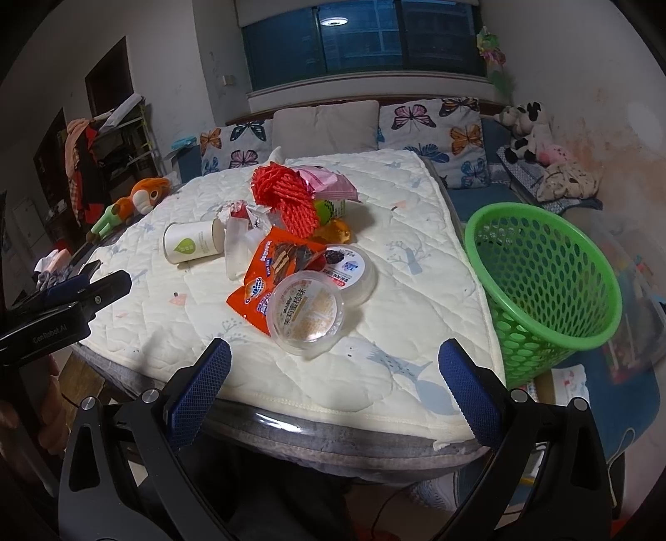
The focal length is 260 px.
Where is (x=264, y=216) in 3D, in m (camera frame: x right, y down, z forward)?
(-0.099, -0.073, 0.346)

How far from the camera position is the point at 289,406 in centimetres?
17.9

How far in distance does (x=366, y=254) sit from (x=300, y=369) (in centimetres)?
14.4

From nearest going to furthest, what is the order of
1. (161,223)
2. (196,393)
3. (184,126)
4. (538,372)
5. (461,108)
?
(196,393), (538,372), (161,223), (461,108), (184,126)

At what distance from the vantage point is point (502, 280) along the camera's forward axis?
0.425m

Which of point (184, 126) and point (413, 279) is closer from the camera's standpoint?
point (413, 279)

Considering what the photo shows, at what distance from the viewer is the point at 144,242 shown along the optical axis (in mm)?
465

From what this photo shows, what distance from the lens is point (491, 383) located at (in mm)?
70

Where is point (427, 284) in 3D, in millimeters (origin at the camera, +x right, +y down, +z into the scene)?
(97, 16, 258)

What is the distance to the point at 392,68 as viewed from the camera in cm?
158.4

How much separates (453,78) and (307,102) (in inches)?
46.94

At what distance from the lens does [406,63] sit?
5.011ft

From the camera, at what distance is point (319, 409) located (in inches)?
6.91

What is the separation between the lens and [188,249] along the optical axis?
1.072ft

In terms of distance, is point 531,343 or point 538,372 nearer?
point 531,343

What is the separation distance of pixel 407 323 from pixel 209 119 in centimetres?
190.6

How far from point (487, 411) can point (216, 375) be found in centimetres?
10.1

